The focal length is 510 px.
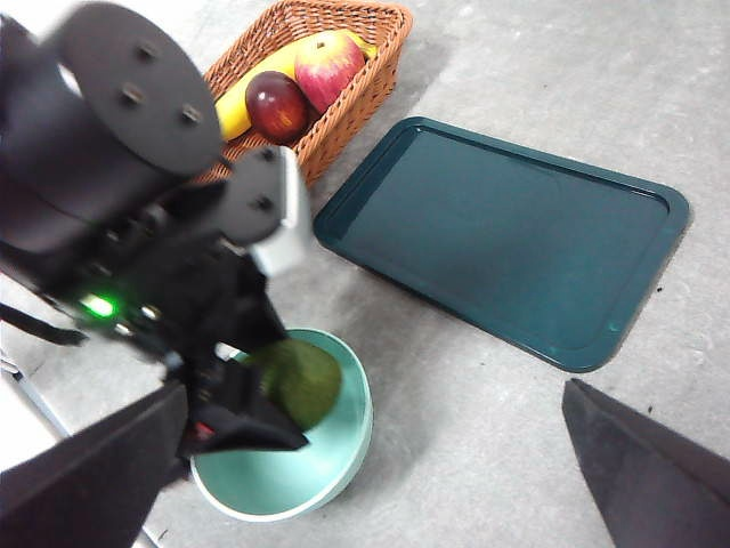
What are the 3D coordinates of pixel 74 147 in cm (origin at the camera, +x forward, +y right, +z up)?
(15.4, -8.9, 3.7)

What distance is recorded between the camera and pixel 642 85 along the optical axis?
45.2cm

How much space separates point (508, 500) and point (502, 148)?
284 mm

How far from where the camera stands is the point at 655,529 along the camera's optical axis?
0.088 metres

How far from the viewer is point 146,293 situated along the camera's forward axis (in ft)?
0.681

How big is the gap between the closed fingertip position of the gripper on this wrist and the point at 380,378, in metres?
0.254

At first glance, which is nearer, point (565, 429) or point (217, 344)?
point (217, 344)

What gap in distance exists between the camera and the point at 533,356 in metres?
0.349

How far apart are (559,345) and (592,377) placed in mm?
28

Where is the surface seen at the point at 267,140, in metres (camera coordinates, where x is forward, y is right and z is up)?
(0.529, -0.109, 0.135)

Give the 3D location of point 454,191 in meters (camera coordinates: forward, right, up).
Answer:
(0.445, 0.070, 0.070)

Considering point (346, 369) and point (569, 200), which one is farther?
point (569, 200)

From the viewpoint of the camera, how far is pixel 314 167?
48.4 cm

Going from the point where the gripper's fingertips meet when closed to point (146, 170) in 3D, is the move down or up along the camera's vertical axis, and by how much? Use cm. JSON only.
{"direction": "up", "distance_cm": 6.2}

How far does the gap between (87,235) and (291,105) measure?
347 mm

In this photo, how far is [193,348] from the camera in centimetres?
23.0

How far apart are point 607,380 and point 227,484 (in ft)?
0.796

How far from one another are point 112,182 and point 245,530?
26.7cm

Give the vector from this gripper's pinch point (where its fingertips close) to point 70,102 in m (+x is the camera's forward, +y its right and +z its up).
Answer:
(0.025, -0.088, 0.078)

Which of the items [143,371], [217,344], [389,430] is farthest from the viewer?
[143,371]

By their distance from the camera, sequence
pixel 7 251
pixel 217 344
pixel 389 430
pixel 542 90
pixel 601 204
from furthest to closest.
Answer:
1. pixel 542 90
2. pixel 601 204
3. pixel 389 430
4. pixel 217 344
5. pixel 7 251

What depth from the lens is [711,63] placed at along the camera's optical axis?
0.442 metres

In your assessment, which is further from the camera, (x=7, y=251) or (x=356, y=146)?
(x=356, y=146)

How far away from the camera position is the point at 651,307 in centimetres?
34.4

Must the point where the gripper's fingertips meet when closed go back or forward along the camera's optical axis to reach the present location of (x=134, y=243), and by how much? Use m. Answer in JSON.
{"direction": "forward", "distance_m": 0.075}

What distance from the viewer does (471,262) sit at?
400 mm

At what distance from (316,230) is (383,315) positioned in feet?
0.367
